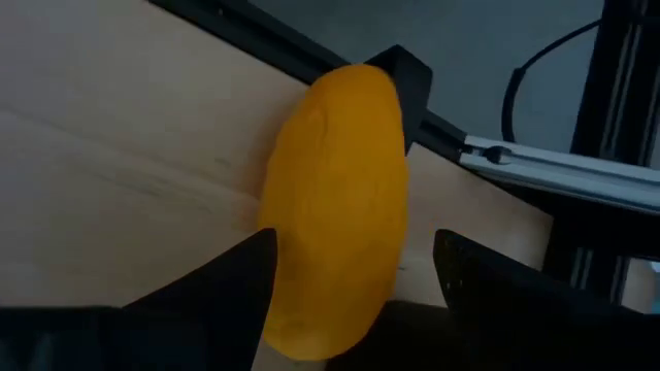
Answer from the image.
Could you tell me the side and height adjustment to line the gripper up with the yellow squash (centimeters)? left 0.9 centimeters; up 1.9 centimeters
Distance the end effector must still advance to draw even with the yellow squash (centimeters)? about 0.6 centimeters
